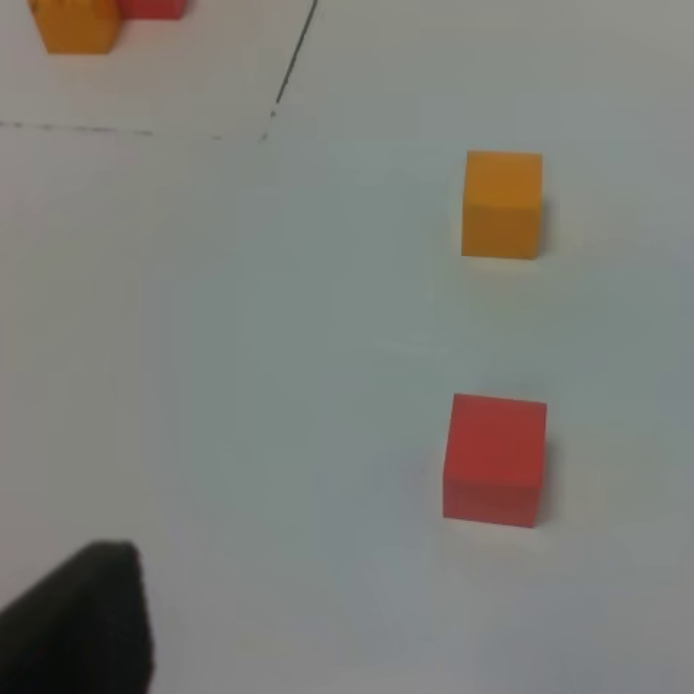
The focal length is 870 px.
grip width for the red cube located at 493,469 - 4 centimetres
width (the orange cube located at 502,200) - 4 centimetres
